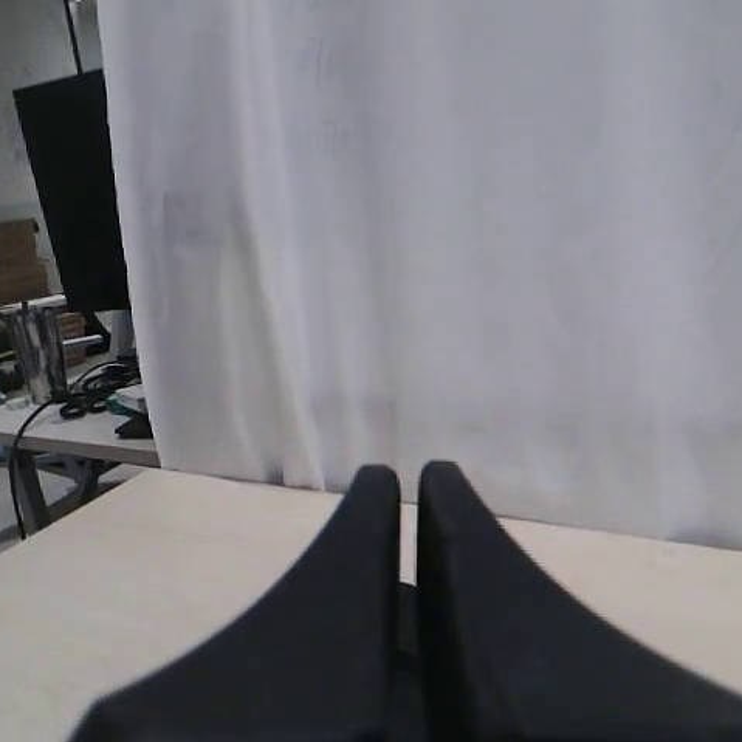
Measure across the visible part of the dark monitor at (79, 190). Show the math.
Physical span ≈ 38.6 cm
Edge pixels: (57, 80), (103, 309)
Span in the image = √((103 − 57)² + (309 − 80)²) = 234 px
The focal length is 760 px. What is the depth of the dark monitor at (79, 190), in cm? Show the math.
Distance from the camera = focal length × physical span / span in the image = 760 × 38.6 / 234 = 125.4 cm
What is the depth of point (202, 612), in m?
0.695
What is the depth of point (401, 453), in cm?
85.3
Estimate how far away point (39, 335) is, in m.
1.434
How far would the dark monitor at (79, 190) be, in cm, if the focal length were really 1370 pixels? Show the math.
Distance from the camera = focal length × physical span / span in the image = 1370 × 38.6 / 234 = 226.0 cm
